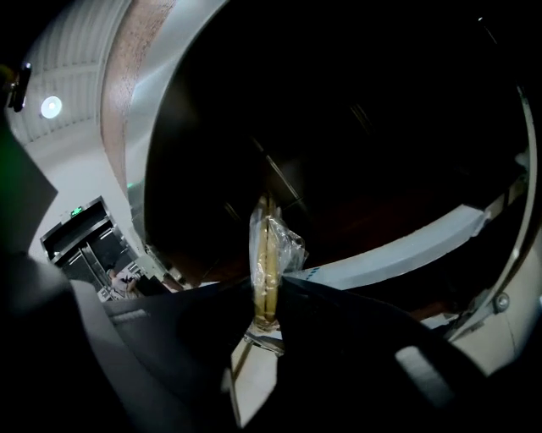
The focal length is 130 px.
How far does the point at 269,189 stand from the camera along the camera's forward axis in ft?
1.81

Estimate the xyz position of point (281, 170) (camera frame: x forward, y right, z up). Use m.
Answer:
(0.491, 0.046, 0.168)

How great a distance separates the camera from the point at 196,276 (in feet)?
1.41

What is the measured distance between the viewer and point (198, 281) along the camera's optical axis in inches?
16.81

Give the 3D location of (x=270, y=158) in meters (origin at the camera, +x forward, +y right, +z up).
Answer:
(0.485, 0.003, 0.216)

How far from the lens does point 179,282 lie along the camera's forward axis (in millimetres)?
380

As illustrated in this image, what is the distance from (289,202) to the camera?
541mm

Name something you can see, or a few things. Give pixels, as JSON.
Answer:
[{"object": "plastic-wrapped slipper", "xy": [268, 254]}, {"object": "shelf", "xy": [399, 253]}]

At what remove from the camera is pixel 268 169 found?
50.9cm

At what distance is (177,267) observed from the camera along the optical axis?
0.40 metres

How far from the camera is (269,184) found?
541 millimetres
